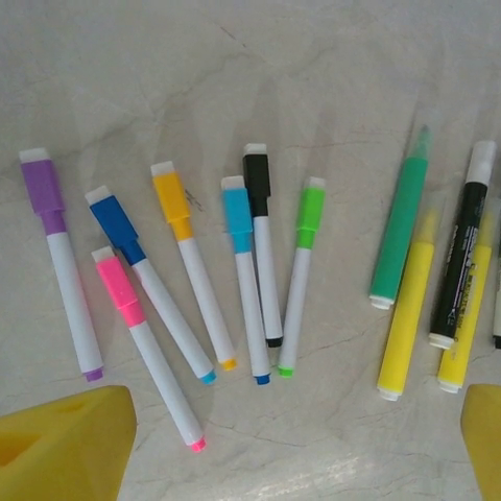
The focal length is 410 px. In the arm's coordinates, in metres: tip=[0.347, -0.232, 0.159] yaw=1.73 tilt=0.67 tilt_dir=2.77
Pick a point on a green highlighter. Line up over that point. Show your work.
Green highlighter: at (395, 247)
Spot straight below the gripper: (203, 346)
Offset right in the image ≈ 0.113 m
Offset up in the image ≈ 0.055 m
Image right, in the arm's axes = (cos(yaw), sin(yaw)) = (cos(1.73), sin(1.73)) = (-0.159, 0.987)
Image up, in the arm's axes = (-sin(yaw), cos(yaw)) = (-0.987, -0.159)
Move = offset right · image right + offset up · image up = 0.113 · (-0.159, 0.987) + 0.055 · (-0.987, -0.159) = (-0.072, 0.103) m
New position = tip + move = (0.347, -0.232) + (-0.072, 0.103) = (0.275, -0.129) m
Distance to move = √((-0.072)² + 0.103²) = 0.126 m
Lined up before moving (within 0.02 m)? 0.126 ≥ 0.02, so no
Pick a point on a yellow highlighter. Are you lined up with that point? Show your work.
Yellow highlighter: at (420, 255)
Spot straight below the gripper: (203, 346)
Offset right in the image ≈ 0.132 m
Offset up in the image ≈ 0.051 m
Image right, in the arm's axes = (cos(yaw), sin(yaw)) = (cos(1.73), sin(1.73)) = (-0.159, 0.987)
Image up, in the arm's axes = (-sin(yaw), cos(yaw)) = (-0.987, -0.159)
Move = offset right · image right + offset up · image up = 0.132 · (-0.159, 0.987) + 0.051 · (-0.987, -0.159) = (-0.071, 0.122) m
New position = tip + move = (0.347, -0.232) + (-0.071, 0.122) = (0.276, -0.110) m
Distance to move = √((-0.071)² + 0.122²) = 0.141 m
Lined up (within 0.02 m)? 0.141 ≥ 0.02, so no
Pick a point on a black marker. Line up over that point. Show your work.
Black marker: at (459, 260)
Spot straight below the gripper: (203, 346)
Offset right in the image ≈ 0.162 m
Offset up in the image ≈ 0.048 m
Image right, in the arm's axes = (cos(yaw), sin(yaw)) = (cos(1.73), sin(1.73)) = (-0.159, 0.987)
Image up, in the arm's axes = (-sin(yaw), cos(yaw)) = (-0.987, -0.159)
Move = offset right · image right + offset up · image up = 0.162 · (-0.159, 0.987) + 0.048 · (-0.987, -0.159) = (-0.073, 0.152) m
New position = tip + move = (0.347, -0.232) + (-0.073, 0.152) = (0.274, -0.080) m
Distance to move = √((-0.073)² + 0.152²) = 0.169 m
Lined up before moving (within 0.02 m)? 0.169 ≥ 0.02, so no
